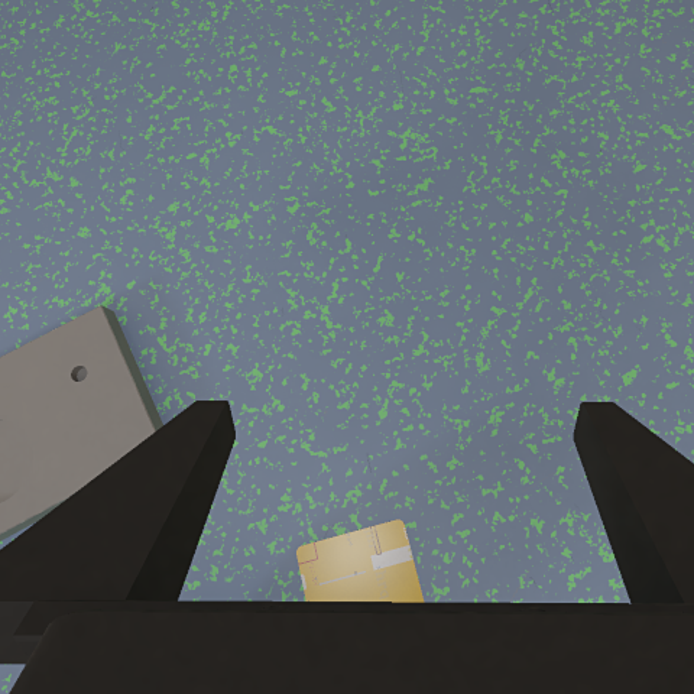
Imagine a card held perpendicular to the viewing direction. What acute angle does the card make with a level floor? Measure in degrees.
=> 15
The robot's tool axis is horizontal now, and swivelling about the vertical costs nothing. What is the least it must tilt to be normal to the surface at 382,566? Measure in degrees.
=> 90
